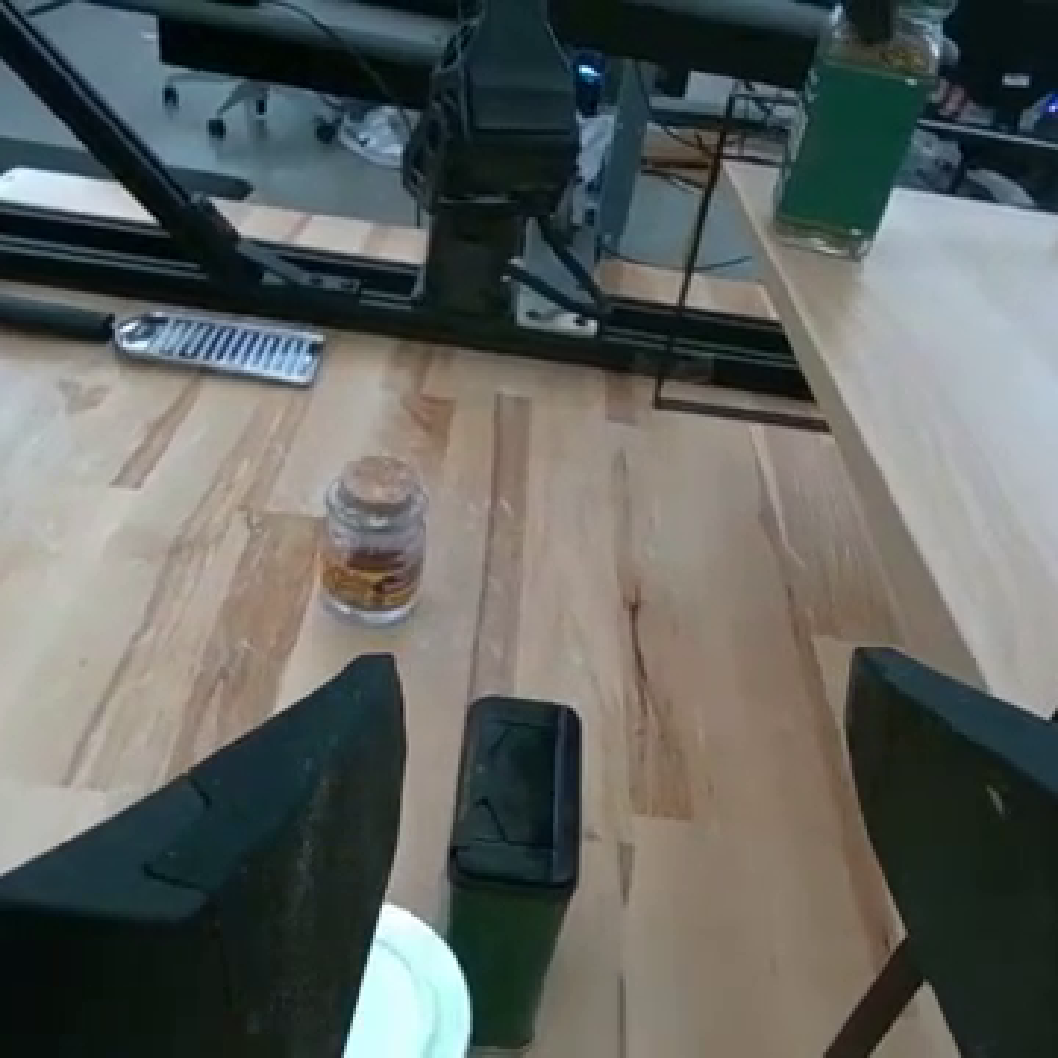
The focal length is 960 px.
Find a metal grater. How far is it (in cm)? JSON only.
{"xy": [177, 339], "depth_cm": 54.9}
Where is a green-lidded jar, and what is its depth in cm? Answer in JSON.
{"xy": [836, 166], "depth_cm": 38.6}
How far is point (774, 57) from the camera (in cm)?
85.7
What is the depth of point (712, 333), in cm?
64.1
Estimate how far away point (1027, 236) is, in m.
0.472
